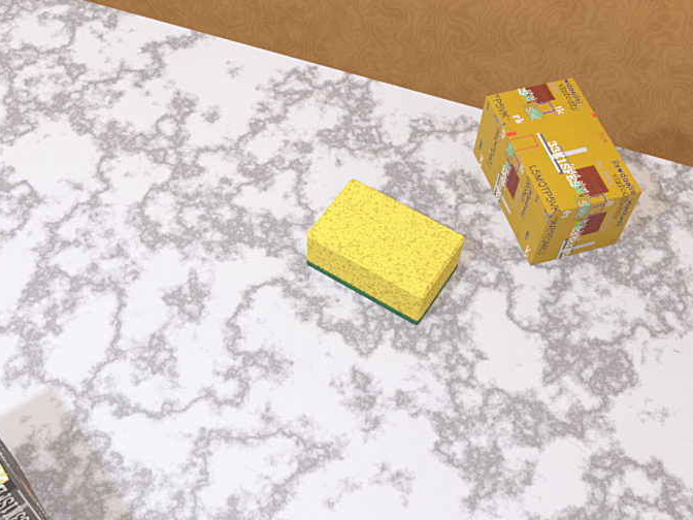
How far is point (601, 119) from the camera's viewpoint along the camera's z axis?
3.962 ft

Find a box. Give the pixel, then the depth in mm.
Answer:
(554,170), 669 mm

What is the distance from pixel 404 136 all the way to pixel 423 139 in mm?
16

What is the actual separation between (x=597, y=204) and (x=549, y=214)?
0.038 metres

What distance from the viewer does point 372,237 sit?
663mm

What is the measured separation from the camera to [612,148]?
26.89 inches

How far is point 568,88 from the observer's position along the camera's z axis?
2.345 ft

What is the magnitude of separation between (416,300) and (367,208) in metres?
0.080

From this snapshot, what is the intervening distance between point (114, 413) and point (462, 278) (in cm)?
26.7

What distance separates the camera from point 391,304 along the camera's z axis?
66.8 cm

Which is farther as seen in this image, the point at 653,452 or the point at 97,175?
the point at 97,175

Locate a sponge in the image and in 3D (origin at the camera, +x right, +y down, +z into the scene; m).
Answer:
(384,251), at (0.027, -0.006, 0.657)

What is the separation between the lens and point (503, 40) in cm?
115.6

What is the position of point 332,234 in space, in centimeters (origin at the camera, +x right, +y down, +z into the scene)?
(-1.0, -1.8, 66.3)

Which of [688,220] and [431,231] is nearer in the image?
[431,231]

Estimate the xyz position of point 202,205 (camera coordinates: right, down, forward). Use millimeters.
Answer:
(-111, -42, 723)

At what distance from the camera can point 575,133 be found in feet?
2.262

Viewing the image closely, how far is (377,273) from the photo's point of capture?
2.128 feet

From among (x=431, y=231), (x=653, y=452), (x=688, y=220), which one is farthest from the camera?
(x=688, y=220)
